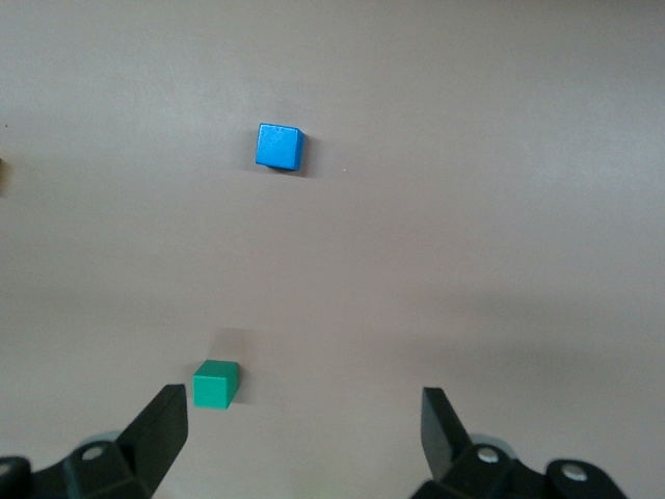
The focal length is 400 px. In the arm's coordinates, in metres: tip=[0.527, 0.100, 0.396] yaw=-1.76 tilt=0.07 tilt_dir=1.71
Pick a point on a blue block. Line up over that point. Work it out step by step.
Blue block: pixel (281, 142)
Spot straight below the gripper: (345, 253)
Gap right in the image ≈ -0.075 m
Gap up in the image ≈ 0.145 m
Image right, in the arm's axes = (cos(yaw), sin(yaw)) = (cos(-1.76), sin(-1.76)) = (-0.188, -0.982)
Image up, in the arm's axes = (-sin(yaw), cos(yaw)) = (0.982, -0.188)
Move = gap right * image right + gap up * image up = -0.075 * (-0.188, -0.982) + 0.145 * (0.982, -0.188) = (0.156, 0.046) m
Target = tip + move = (0.527, 0.100) + (0.156, 0.046) = (0.683, 0.146) m
Distance to move = sqrt(0.156^2 + 0.046^2) = 0.163 m
Lined up before moving (within 0.02 m)? 0.163 >= 0.02, so no
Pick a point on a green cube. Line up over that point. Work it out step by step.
Green cube: pixel (215, 378)
Spot straight below the gripper: (345, 253)
Gap right in the image ≈ -0.178 m
Gap up in the image ≈ -0.167 m
Image right, in the arm's axes = (cos(yaw), sin(yaw)) = (cos(-1.76), sin(-1.76)) = (-0.188, -0.982)
Image up, in the arm's axes = (-sin(yaw), cos(yaw)) = (0.982, -0.188)
Move = gap right * image right + gap up * image up = -0.178 * (-0.188, -0.982) + (-0.167) * (0.982, -0.188) = (-0.131, 0.206) m
Target = tip + move = (0.527, 0.100) + (-0.131, 0.206) = (0.396, 0.306) m
Distance to move = sqrt((-0.131)^2 + 0.206^2) = 0.244 m
Lined up before moving (within 0.02 m)? 0.244 >= 0.02, so no
